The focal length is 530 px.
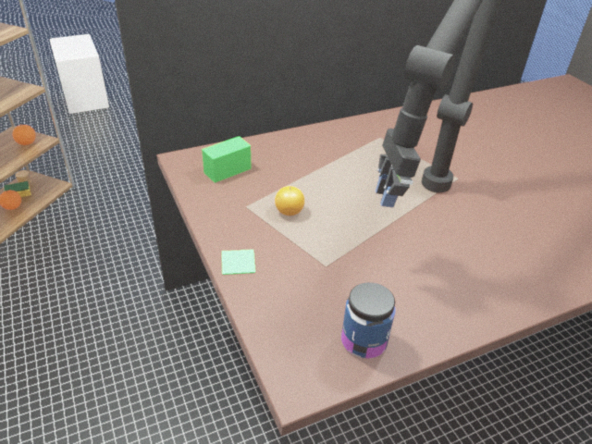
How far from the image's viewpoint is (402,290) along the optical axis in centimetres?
97.6

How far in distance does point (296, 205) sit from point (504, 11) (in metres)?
1.135

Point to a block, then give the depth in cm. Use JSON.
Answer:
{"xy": [227, 159], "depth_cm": 119.5}

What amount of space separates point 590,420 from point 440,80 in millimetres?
1263

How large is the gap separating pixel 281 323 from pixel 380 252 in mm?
266

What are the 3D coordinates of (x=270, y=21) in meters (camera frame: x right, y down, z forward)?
(-0.067, -0.531, 1.417)

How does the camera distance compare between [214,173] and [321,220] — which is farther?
[214,173]

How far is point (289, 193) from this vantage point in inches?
43.03

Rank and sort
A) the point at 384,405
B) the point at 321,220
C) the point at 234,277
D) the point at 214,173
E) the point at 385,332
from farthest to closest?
1. the point at 384,405
2. the point at 214,173
3. the point at 321,220
4. the point at 234,277
5. the point at 385,332

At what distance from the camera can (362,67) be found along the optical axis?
5.353ft

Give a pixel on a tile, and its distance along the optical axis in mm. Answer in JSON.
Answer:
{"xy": [238, 262], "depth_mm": 1013}

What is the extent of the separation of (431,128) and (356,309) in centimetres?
79.5

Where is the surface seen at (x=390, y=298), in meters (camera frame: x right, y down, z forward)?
(0.146, 0.117, 0.820)

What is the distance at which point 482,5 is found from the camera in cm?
100.9

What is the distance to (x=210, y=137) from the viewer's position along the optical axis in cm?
155.5

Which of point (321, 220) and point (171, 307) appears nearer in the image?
point (321, 220)

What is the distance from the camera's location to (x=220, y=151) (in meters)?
1.193

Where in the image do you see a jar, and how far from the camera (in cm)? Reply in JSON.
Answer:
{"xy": [368, 320], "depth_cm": 79.9}

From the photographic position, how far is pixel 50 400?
59.78 inches

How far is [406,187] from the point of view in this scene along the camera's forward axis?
2.791 ft
